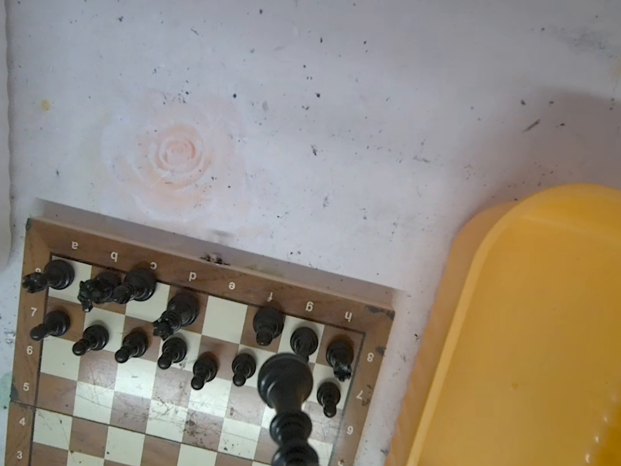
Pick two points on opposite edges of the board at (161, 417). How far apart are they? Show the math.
True size ≈ 23.7 cm
Opposite edges: (13, 381), (352, 463)
Size in pixels = √((352 − 13)² + (463 − 381)²) = 349 px
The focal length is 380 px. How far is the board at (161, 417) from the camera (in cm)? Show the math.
Distance = focal length × true size ÷ size in pixels = 380 × 23.7 ÷ 349 = 25.8 cm
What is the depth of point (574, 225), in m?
0.239
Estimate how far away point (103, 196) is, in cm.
25.3
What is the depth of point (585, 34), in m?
0.227
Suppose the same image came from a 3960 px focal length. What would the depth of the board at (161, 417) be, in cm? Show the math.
Distance = focal length × true size ÷ size in pixels = 3960 × 23.7 ÷ 349 = 268.9 cm
